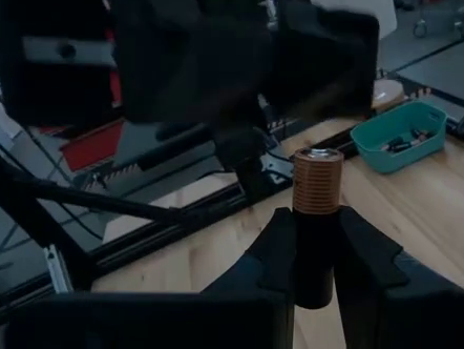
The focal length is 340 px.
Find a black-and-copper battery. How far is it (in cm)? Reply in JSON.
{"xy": [317, 163], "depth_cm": 9.0}
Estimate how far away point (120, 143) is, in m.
1.02
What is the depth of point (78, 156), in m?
2.46
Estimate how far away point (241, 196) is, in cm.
66.9
